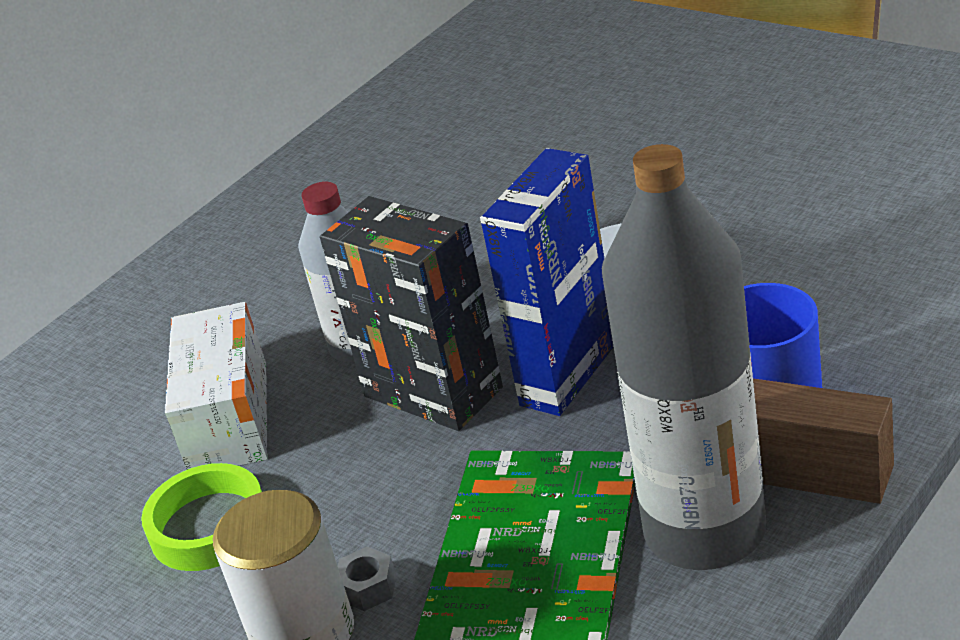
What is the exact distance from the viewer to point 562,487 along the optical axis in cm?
120.6

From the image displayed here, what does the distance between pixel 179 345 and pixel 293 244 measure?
25.0 centimetres

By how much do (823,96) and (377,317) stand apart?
581 millimetres

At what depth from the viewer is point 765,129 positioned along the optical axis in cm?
157.3

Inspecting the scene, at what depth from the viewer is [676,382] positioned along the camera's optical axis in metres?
1.028

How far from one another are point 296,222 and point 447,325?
39.1cm

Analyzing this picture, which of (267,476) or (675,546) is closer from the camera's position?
(675,546)

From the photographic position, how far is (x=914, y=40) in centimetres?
314.7

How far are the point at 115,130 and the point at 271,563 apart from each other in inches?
99.40

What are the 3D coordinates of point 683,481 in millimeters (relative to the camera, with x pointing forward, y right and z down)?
(1080, 136, 108)

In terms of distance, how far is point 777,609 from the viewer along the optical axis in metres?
1.088

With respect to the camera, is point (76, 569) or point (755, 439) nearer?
point (755, 439)

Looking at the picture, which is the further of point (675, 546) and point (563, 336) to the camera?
point (563, 336)

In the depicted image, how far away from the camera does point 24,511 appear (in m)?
1.308

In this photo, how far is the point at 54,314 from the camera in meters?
2.904

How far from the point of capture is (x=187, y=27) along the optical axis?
3.782 metres

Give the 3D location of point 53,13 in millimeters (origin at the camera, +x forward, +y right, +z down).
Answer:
(3984, -1049, -754)
